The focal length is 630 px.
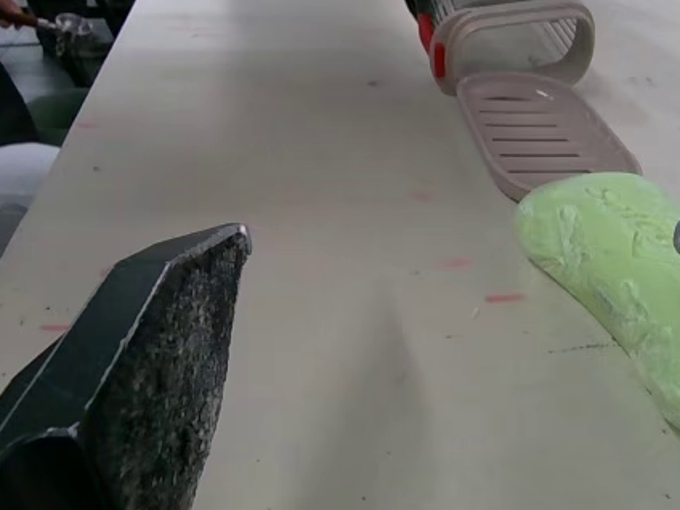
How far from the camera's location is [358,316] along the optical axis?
0.160m

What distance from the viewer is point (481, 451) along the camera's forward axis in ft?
0.424

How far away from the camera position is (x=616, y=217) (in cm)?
15.8

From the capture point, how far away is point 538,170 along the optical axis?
22.5cm

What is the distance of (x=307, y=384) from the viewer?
0.468ft

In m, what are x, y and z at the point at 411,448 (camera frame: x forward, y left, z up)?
(0.130, -0.015, -0.039)

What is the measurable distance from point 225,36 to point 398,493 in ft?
0.901

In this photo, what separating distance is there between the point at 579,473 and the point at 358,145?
0.481ft

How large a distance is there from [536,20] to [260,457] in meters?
0.207

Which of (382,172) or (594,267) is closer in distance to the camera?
(594,267)

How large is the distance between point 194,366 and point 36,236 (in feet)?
0.409

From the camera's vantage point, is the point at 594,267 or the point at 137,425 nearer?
the point at 137,425

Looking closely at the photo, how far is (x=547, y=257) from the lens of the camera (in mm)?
173

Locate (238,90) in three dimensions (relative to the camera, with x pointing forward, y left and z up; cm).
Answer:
(27.3, 4.4, 7.1)

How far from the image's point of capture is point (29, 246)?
18.2 cm

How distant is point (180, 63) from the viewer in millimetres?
297

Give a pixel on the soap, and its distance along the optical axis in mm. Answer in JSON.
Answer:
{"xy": [635, 287], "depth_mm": 147}
